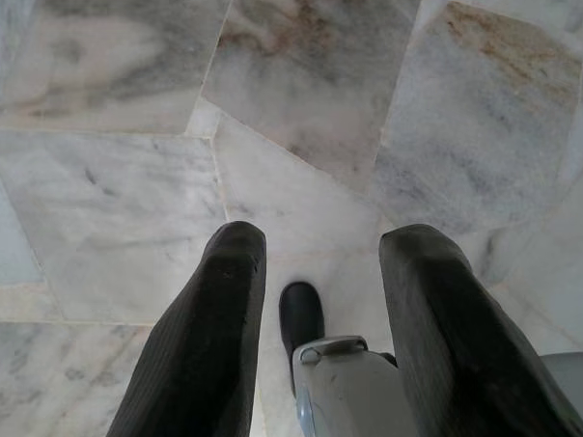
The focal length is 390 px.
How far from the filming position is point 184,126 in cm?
65.1

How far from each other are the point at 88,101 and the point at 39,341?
0.40 meters

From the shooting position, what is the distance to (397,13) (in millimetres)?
671

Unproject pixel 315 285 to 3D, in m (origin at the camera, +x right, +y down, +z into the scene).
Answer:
(0.040, 0.109, 0.644)

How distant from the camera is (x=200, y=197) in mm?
646

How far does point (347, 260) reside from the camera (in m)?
0.65

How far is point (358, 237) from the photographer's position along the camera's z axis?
25.54 inches

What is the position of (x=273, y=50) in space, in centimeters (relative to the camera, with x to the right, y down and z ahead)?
(-3.0, -28.4, 66.0)

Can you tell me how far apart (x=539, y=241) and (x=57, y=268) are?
80.2cm

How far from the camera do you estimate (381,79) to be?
0.66 m

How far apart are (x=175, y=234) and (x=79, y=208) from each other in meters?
0.16

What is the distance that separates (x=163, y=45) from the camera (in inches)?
25.88

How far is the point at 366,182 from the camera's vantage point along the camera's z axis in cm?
65.3

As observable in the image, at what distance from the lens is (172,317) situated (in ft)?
0.21

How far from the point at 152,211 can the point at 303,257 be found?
257mm

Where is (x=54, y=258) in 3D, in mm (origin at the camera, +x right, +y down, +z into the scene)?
(-384, 64, 639)

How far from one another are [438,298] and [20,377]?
76.2cm

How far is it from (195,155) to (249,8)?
26.9cm
